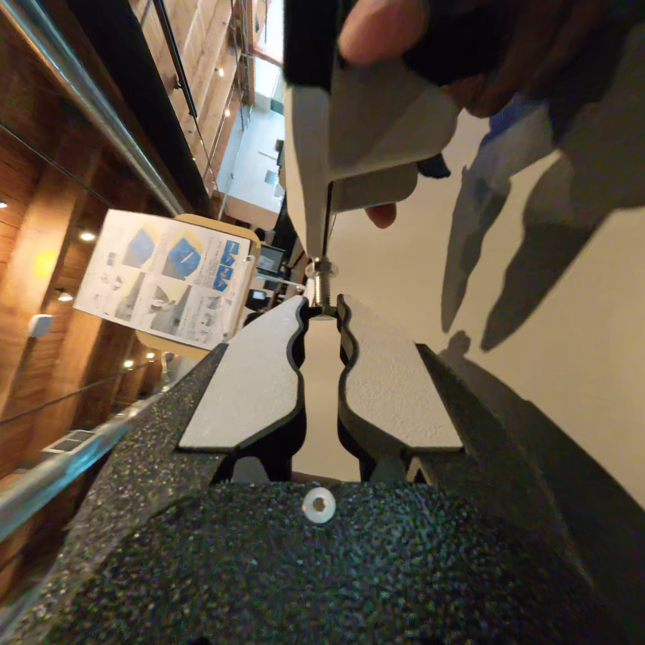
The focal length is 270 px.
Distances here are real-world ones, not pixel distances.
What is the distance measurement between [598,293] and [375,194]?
0.331 ft

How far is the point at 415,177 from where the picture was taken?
0.142m

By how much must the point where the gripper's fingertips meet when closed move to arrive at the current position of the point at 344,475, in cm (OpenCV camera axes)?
(1.8, 13.1, 7.1)

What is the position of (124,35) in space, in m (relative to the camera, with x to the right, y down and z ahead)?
(-1.585, -2.296, 2.162)

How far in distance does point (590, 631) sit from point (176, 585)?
6.2cm

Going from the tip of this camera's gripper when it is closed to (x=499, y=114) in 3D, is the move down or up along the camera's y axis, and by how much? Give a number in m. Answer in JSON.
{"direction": "up", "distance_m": 0.113}

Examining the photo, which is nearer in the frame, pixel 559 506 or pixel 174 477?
pixel 174 477

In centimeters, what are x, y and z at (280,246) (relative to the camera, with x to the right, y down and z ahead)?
(-40.7, -74.4, 263.6)

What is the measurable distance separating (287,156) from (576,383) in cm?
12.3

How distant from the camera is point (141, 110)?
9.942 ft

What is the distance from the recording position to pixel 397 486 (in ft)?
0.175

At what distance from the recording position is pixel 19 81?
235.6 centimetres

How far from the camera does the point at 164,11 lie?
326.8 cm

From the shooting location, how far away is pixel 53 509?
168.30 inches

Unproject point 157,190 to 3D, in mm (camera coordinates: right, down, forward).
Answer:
(-2306, -1836, 3779)

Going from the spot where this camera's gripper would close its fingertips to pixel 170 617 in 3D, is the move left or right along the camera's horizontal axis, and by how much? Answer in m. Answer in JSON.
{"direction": "left", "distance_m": 0.021}

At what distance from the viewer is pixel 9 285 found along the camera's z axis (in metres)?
2.784

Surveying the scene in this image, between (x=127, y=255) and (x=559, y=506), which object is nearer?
(x=559, y=506)

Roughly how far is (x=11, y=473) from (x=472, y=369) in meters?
6.023

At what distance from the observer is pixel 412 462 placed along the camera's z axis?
0.205 ft

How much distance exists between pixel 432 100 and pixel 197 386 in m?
0.119

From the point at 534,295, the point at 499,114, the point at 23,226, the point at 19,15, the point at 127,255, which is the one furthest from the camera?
the point at 23,226

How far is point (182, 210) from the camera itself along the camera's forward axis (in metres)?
4.656

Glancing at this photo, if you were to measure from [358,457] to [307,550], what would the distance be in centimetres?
4.4

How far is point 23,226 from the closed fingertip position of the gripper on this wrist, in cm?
420.9

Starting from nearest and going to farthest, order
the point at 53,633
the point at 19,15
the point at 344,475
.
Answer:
the point at 53,633 → the point at 344,475 → the point at 19,15

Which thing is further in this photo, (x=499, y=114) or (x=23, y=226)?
(x=23, y=226)
